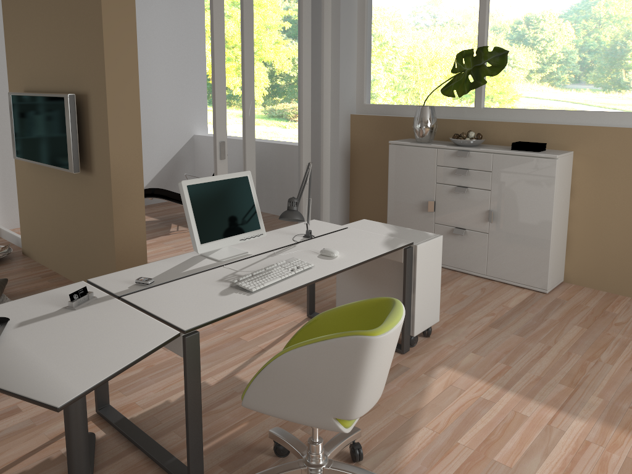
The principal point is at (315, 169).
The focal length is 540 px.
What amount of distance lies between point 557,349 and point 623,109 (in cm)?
197

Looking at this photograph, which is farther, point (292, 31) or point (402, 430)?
point (292, 31)

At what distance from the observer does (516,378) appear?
9.92 feet

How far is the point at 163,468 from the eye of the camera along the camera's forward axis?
229 cm

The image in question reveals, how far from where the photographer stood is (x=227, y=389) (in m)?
2.90

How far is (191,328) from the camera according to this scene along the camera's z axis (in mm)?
2071

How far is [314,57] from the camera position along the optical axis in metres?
5.52

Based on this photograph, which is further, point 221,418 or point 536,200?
point 536,200

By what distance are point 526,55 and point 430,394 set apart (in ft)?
9.90

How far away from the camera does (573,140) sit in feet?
14.2

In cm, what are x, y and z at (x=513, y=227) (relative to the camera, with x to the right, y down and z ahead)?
(158, 46, 436)

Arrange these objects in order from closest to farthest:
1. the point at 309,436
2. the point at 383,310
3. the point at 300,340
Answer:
the point at 383,310, the point at 300,340, the point at 309,436

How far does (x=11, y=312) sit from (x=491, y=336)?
277 centimetres

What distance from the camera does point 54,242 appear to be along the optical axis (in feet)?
15.3

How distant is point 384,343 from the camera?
5.96ft

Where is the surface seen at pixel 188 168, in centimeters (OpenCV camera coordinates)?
(-182, -1, 777)

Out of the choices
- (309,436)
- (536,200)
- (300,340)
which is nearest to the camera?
(300,340)

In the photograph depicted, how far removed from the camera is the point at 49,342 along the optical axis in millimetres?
1948

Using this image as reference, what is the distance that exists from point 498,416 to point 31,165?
4.23m

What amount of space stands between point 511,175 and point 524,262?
0.70 m

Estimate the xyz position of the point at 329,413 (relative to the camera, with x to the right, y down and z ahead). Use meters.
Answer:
(0.05, 0.84, 1.87)

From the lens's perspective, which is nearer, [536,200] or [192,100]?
[536,200]

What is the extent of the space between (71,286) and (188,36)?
18.4ft
